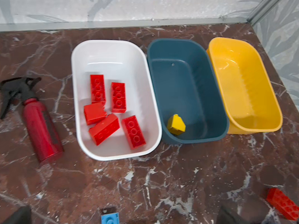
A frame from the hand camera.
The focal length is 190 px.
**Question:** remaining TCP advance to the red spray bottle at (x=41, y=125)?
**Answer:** 23.5 centimeters

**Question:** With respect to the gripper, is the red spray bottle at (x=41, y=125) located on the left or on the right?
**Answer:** left

